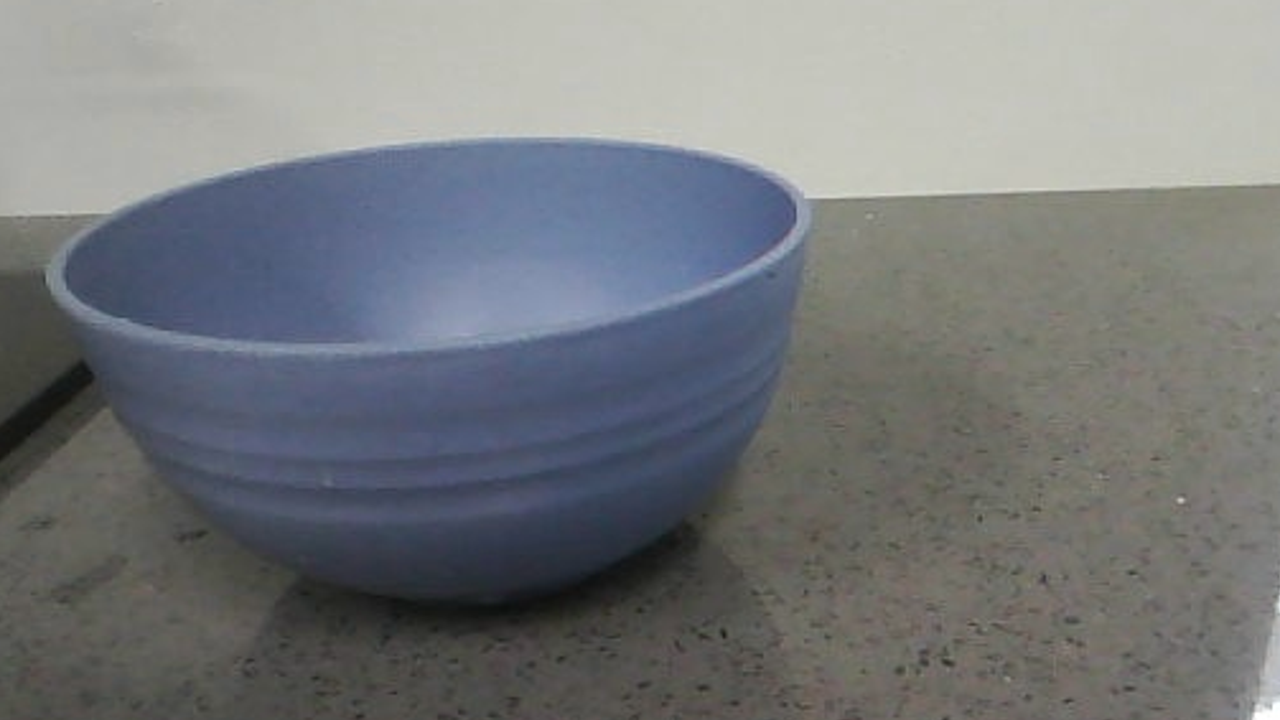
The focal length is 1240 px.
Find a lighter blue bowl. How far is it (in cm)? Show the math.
Location: (433, 370)
Edges: (95, 370), (777, 370)
Apparent span = 777 − 95 = 682 px
True span ≈ 12.0 cm
Distance from the camera = focal length × true span / apparent span = 1240 × 12.0 / 682 = 21.8 cm
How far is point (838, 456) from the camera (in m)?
0.326
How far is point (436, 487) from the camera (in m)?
0.218
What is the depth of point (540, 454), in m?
0.220
